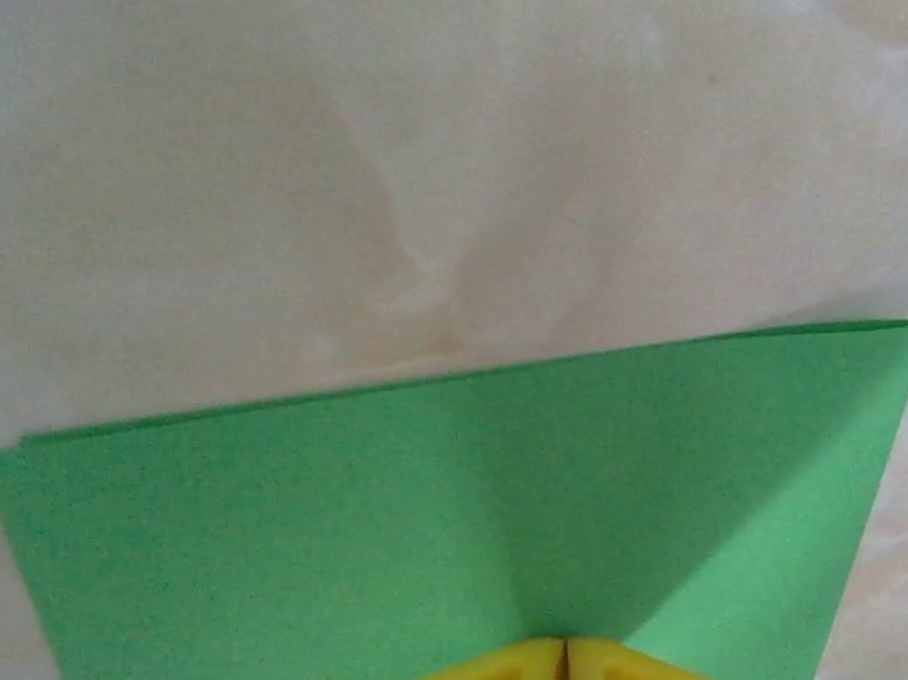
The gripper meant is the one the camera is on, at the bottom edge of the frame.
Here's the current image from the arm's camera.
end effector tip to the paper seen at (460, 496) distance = 1.4 in.
